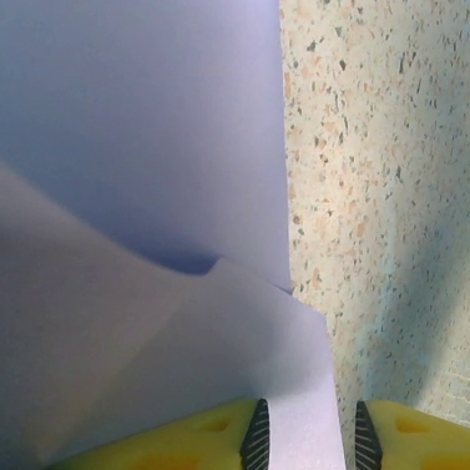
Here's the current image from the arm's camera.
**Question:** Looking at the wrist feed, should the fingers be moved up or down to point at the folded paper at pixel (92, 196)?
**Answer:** up

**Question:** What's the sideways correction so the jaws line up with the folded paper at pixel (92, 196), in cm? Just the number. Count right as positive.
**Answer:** -2.9

